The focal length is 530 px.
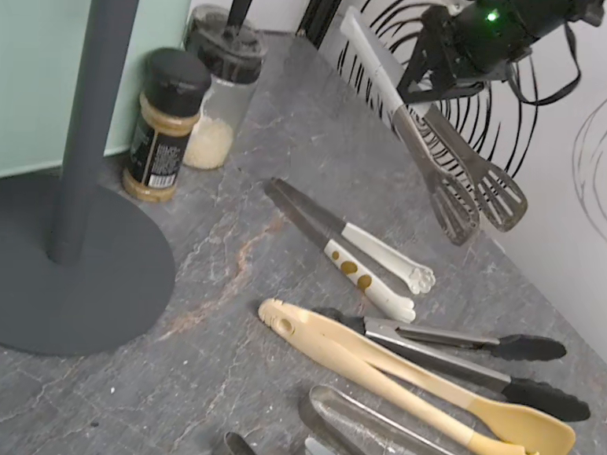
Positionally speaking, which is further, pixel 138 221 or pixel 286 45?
pixel 286 45

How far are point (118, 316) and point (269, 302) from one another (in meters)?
0.100

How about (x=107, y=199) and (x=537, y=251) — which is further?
(x=537, y=251)

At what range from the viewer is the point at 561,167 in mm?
619

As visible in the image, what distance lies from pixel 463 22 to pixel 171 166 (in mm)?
270

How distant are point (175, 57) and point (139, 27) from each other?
27mm

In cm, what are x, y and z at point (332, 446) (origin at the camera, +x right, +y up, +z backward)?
(2.1, -13.9, -34.5)

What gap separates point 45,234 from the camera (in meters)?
0.361

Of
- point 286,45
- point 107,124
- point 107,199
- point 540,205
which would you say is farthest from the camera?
point 286,45

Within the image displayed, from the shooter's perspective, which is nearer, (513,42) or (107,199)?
(107,199)

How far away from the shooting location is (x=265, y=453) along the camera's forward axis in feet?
1.063

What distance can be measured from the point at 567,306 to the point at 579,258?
6.2 cm

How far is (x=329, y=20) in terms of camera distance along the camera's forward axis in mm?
808

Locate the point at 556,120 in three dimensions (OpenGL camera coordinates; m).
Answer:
(0.306, 0.119, -0.614)

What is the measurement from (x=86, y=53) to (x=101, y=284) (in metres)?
0.145

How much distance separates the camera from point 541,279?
660mm

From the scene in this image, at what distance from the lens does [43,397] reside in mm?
296

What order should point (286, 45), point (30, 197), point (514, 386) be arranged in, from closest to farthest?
point (30, 197), point (514, 386), point (286, 45)

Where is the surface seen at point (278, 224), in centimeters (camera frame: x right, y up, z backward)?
(-1.9, 0.0, -47.5)

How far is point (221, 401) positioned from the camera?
33.6cm

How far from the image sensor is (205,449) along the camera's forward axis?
1.024 ft

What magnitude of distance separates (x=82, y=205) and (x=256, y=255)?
0.486ft

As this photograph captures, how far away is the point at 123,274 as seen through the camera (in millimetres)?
367
